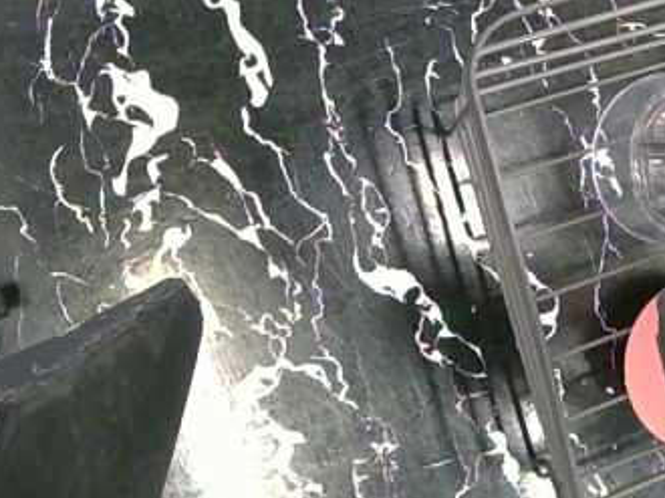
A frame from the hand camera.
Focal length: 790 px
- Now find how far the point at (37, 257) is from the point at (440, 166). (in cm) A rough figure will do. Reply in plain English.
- The point at (37, 257) lies at a distance from the point at (440, 166) of about 19 cm.
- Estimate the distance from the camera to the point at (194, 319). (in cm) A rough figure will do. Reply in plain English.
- By my estimate, the point at (194, 319) is 15 cm from the camera.
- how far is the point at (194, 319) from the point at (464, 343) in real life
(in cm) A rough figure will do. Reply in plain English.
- Taking depth into account, the point at (464, 343) and the point at (194, 319) are 26 cm apart.
